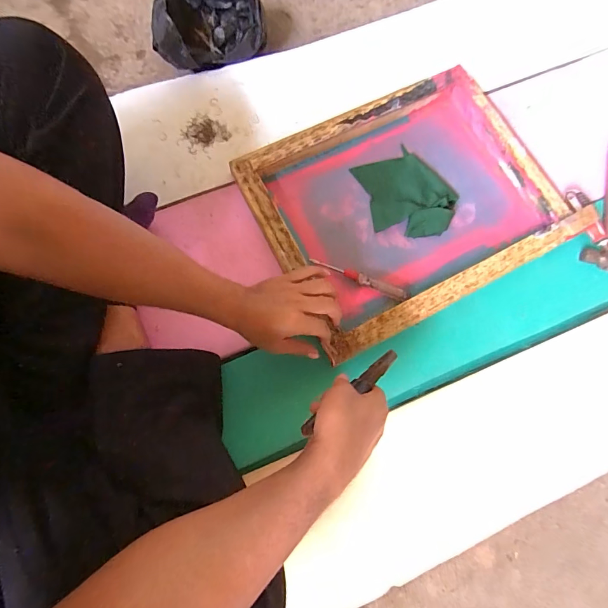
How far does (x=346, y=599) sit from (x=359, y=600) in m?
0.018

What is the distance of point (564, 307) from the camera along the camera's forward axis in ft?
1.934

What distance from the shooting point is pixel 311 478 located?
0.308m

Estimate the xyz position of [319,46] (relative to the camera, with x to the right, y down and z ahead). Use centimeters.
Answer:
(2.9, -50.1, 70.6)

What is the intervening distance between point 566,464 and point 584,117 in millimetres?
620

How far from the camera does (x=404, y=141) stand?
2.137ft

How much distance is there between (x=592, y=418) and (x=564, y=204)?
1.115ft

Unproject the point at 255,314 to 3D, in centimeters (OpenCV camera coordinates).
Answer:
(-6.0, 1.2, 45.0)

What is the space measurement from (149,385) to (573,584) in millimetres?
623

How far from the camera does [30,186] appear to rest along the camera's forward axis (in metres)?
0.301

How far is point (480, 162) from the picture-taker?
63.2cm

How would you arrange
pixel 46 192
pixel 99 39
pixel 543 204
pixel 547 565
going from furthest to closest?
pixel 99 39 → pixel 543 204 → pixel 547 565 → pixel 46 192

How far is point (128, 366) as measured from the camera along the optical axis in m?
0.477

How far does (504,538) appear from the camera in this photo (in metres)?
0.510

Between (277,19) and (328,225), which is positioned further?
(277,19)

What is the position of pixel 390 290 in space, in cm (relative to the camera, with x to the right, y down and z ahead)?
(13.6, -2.2, 57.5)

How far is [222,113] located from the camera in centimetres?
64.9

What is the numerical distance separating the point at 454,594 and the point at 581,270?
52.1 centimetres

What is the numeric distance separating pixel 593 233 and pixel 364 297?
0.384 metres

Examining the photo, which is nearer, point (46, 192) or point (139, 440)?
point (46, 192)

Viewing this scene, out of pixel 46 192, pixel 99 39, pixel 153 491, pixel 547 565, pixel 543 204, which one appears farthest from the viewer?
pixel 99 39

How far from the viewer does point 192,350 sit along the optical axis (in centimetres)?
51.9

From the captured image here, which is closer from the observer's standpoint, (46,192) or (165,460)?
(46,192)
